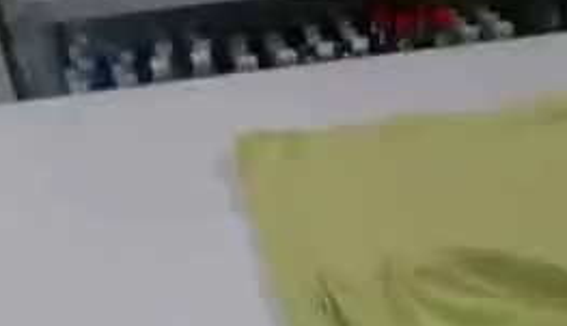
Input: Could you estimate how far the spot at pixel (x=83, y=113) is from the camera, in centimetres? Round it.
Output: Close to 55 centimetres.
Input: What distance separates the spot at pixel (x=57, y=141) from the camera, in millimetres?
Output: Approximately 508 millimetres.
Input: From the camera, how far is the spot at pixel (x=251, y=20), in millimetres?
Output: 1510 millimetres, roughly.
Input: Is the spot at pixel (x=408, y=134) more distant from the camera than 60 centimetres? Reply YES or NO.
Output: NO
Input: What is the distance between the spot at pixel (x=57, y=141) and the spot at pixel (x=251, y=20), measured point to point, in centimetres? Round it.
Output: Around 104 centimetres.
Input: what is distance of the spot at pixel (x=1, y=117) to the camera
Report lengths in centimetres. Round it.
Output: Roughly 56 centimetres.
